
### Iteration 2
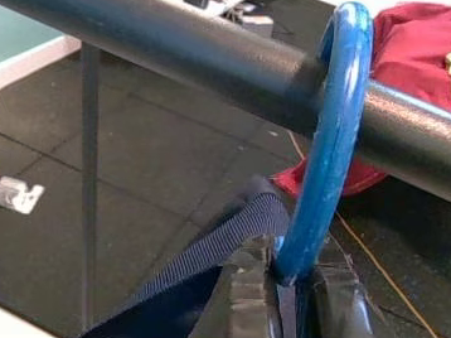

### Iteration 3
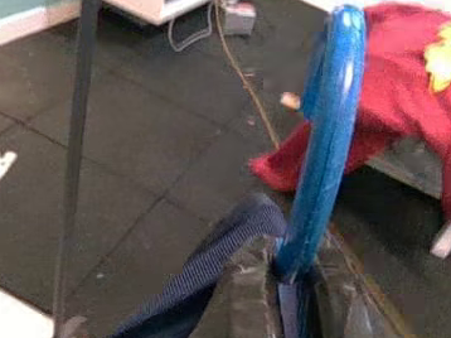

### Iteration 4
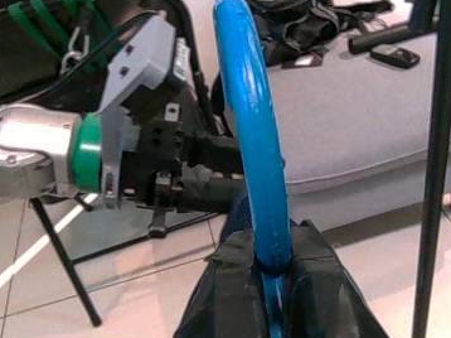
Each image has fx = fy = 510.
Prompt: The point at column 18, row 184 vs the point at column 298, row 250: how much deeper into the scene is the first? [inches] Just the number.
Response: 9.7

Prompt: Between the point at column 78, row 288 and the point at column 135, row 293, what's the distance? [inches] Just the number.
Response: 5.4

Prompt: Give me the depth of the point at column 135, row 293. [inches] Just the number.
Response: 46.9

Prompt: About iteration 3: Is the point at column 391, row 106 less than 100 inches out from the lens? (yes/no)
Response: Yes.

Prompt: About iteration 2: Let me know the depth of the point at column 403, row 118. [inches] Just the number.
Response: 4.5

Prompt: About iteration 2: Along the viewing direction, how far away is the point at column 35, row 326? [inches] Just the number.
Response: 40.4

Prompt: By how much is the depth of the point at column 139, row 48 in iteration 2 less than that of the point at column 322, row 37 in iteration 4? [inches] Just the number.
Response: 39.0

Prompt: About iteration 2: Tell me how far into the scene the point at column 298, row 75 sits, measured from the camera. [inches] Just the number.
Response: 4.5

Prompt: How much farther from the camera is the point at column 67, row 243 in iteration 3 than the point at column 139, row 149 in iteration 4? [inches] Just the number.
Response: 14.2

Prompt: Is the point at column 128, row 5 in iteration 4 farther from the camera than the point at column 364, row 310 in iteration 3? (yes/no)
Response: Yes.

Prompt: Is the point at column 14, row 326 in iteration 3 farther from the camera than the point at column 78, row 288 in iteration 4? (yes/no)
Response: No.

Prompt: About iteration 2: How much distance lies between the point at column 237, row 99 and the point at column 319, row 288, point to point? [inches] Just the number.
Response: 2.2

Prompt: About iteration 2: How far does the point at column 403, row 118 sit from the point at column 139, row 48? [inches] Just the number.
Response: 2.5

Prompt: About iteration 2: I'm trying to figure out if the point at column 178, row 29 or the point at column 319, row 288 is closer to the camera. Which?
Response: point at column 319, row 288

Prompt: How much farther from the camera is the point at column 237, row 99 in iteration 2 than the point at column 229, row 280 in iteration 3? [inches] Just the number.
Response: 1.6

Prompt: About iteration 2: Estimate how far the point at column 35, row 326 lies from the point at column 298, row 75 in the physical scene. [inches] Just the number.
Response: 41.5

